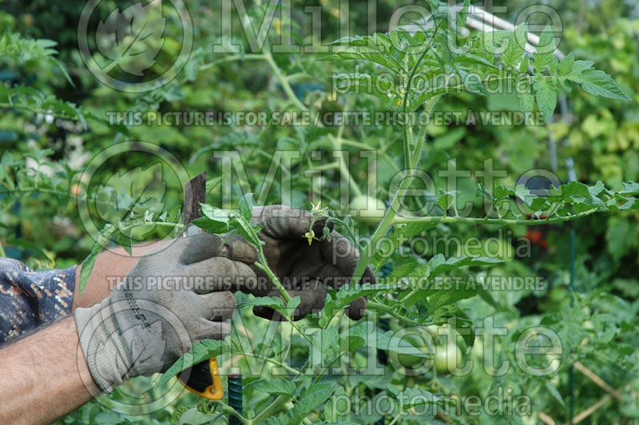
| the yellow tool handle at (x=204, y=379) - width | 0.041 metres |
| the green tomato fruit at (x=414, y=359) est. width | 0.046 metres |
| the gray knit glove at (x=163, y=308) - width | 0.095 metres |
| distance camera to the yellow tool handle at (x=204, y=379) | 0.972 metres |
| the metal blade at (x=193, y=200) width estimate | 0.020 metres |
